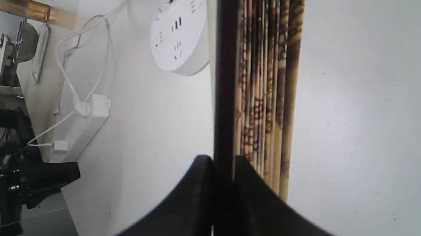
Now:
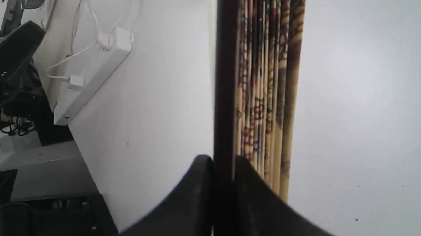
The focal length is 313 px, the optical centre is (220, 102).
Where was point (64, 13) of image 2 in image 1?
[52, 68]
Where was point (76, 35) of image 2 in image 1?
[63, 92]
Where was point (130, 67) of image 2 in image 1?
[109, 132]
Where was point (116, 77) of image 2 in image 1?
[97, 141]
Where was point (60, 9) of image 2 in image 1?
[48, 64]
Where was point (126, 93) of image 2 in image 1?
[107, 159]
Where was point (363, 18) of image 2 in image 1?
[298, 116]
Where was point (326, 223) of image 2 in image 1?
out of view
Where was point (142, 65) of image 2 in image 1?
[119, 132]
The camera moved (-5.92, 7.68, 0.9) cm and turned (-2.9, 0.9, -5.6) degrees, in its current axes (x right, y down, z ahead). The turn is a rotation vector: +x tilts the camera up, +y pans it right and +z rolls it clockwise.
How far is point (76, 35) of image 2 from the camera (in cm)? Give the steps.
Match in image 1: (63, 92)
Lens distortion: small
Corrected for the turn = (63, 92) rotated by (2.9, -0.9, 5.6) degrees = (59, 60)
Shift in y = 60 - 35 = 25 px
Pixels from centre = 60 - 102 = -42 px
Depth = (focal length * move down - pixels from centre * move ahead) / shift = (313 * 7.68 - (-42) * 0.9) / 25 = (2403.84 - (-37.8)) / 25 = 2441.64 / 25 = 97.7 cm
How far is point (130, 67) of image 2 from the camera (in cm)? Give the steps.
Match in image 1: (109, 132)
Lens distortion: small
Corrected for the turn = (109, 132) rotated by (2.9, -0.9, 5.6) degrees = (102, 105)
Shift in y = 105 - 67 = 38 px
Pixels from centre = 105 - 102 = 3 px
Depth = (focal length * move down - pixels from centre * move ahead) / shift = (313 * 7.68 - 3 * 0.9) / 38 = (2403.84 - 2.7) / 38 = 2401.14 / 38 = 63.2 cm
